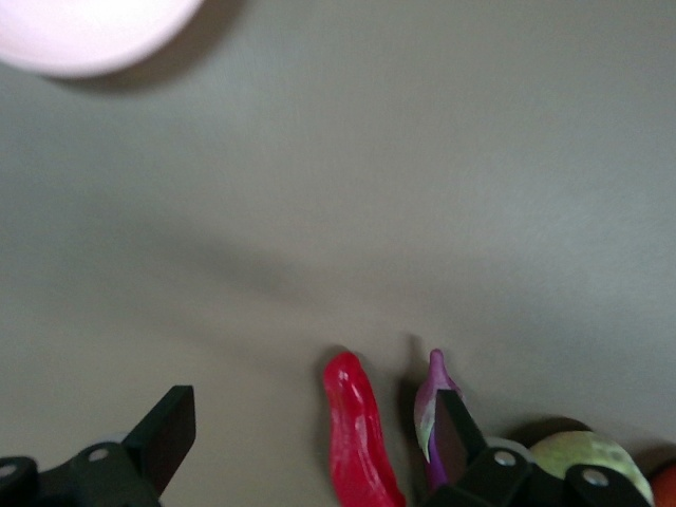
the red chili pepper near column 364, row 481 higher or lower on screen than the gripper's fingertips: lower
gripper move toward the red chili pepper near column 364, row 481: 3 centimeters to the right, 9 centimeters down and 9 centimeters forward
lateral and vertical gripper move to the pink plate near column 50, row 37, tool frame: 16 centimeters to the left and 18 centimeters up
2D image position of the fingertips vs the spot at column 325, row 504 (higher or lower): higher
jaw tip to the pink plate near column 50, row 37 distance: 26 centimeters
